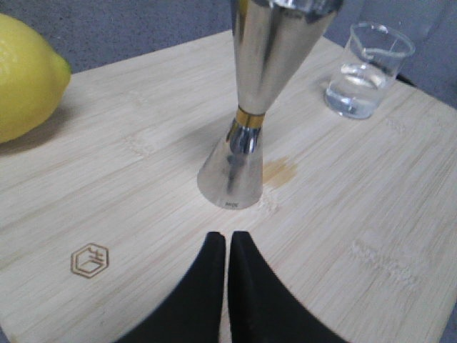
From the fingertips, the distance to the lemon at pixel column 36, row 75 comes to 13.6 centimetres.
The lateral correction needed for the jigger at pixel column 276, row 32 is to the right.
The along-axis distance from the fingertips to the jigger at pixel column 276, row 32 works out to 4.2 centimetres.
